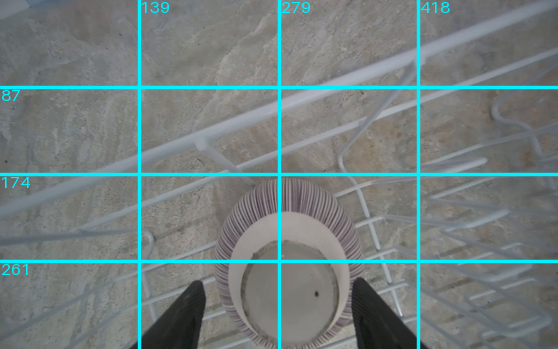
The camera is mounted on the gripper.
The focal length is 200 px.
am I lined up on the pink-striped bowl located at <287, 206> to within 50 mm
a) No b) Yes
b
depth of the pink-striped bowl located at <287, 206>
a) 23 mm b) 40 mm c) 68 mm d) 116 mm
d
